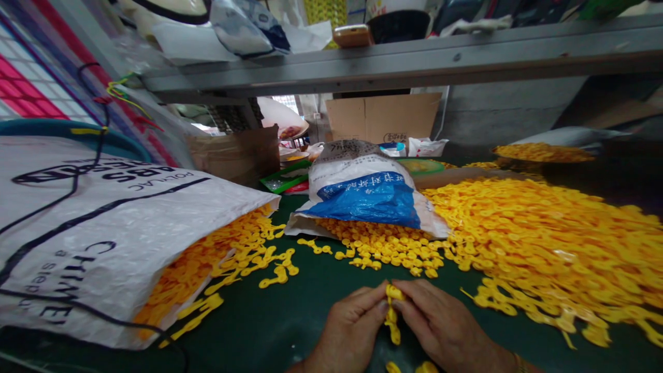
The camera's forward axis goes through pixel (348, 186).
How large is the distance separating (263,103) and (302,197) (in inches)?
87.55

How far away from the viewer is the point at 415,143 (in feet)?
6.68

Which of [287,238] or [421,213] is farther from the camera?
[287,238]

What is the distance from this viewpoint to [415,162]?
0.93 m

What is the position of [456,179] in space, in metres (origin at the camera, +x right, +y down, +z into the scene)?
(0.409, -0.034, 0.624)

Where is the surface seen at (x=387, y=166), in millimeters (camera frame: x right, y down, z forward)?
(102, -71, 443)

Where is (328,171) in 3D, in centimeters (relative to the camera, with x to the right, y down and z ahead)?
(-6.7, -5.9, 52.4)

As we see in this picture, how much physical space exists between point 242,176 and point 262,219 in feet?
0.77

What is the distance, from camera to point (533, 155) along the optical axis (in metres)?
0.73

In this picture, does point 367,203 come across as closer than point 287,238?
Yes

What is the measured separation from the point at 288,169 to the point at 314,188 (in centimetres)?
31.4

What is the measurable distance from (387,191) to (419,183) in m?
0.33

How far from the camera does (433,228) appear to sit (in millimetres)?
402

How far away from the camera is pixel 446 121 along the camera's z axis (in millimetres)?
2013

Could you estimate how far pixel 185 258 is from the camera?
0.35 metres

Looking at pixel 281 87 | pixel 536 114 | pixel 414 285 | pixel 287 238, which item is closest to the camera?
pixel 414 285

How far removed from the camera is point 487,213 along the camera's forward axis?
0.38 m

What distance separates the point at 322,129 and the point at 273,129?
1.76 m

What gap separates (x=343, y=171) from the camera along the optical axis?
1.541 ft

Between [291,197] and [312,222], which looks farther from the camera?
[291,197]

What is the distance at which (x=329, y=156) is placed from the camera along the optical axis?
0.58 meters

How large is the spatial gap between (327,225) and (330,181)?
0.16m

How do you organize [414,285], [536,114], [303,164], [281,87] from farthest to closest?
[536,114]
[303,164]
[281,87]
[414,285]
